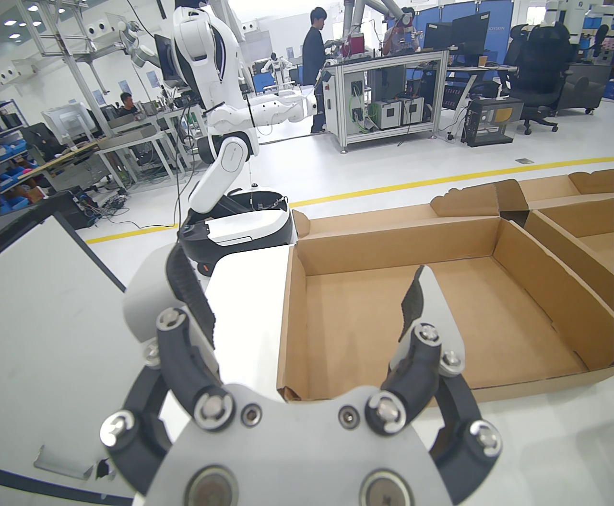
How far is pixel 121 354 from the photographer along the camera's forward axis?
470 millimetres

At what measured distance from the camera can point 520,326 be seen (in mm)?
257

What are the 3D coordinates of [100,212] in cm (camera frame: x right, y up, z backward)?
(-239.1, 51.9, -263.6)

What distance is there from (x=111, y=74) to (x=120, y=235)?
3.95m

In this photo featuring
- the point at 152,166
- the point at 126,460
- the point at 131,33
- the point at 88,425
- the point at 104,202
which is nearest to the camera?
the point at 126,460

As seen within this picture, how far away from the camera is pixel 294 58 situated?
4420 millimetres

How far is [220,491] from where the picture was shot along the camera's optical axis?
4.6cm

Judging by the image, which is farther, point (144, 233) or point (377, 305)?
point (144, 233)

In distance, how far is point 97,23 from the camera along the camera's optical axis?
2548 mm

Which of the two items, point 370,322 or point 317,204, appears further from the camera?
point 317,204

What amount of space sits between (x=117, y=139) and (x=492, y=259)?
152.05 inches

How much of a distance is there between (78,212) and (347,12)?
12.410 feet

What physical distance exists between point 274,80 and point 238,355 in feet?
19.52

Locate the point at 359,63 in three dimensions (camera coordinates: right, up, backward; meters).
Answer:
(0.627, 2.004, -2.293)

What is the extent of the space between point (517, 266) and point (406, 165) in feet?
7.63

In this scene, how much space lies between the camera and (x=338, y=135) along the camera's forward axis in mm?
2726

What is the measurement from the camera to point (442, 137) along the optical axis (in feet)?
8.75

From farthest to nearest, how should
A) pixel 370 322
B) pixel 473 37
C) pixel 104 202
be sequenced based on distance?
pixel 104 202 > pixel 473 37 > pixel 370 322

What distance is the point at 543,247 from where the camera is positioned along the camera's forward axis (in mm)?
261

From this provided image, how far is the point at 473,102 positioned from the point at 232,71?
260.3 centimetres

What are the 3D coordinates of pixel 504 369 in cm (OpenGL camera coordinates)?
(21.7, -12.0, -22.7)

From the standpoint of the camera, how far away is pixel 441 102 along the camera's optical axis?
254.8 centimetres

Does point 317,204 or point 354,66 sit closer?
point 317,204
